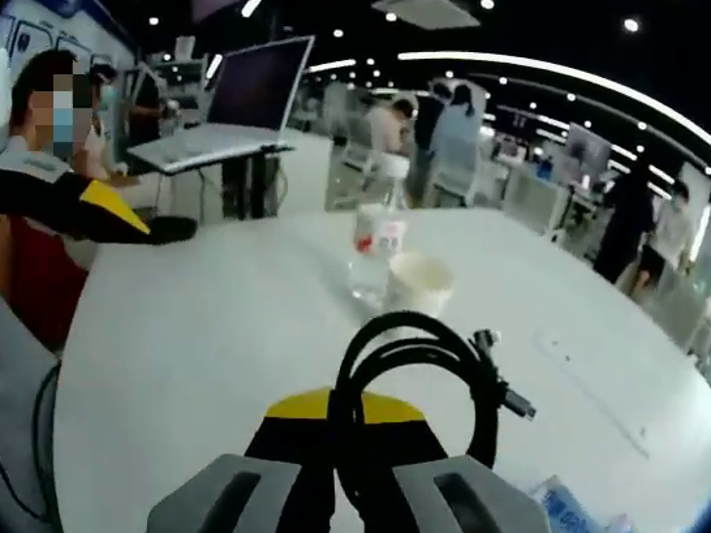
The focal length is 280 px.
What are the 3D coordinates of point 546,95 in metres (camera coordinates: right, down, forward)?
(3.474, -3.080, 3.372)

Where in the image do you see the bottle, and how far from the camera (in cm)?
(373, 244), 30.0 cm

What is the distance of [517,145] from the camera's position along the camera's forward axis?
2.584m

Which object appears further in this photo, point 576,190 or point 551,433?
point 576,190

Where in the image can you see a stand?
(236, 188)

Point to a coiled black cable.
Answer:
(425, 355)

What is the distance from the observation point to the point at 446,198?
2.367 metres

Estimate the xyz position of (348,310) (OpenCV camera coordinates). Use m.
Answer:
(-0.008, 0.052, 0.323)

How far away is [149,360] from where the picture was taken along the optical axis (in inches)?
7.85

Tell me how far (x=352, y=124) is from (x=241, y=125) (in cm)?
223.1

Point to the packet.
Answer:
(574, 518)

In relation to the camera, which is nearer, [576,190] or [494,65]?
[576,190]

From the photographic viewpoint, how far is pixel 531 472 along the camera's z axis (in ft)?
0.519

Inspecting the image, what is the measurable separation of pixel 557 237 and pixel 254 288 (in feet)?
7.495

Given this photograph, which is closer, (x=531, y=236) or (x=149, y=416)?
(x=149, y=416)

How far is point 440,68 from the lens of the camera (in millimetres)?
3950

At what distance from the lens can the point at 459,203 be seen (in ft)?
7.364

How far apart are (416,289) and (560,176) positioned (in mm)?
3104

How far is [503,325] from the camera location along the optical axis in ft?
1.127

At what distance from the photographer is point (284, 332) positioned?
274mm

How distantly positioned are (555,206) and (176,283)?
2.160 m
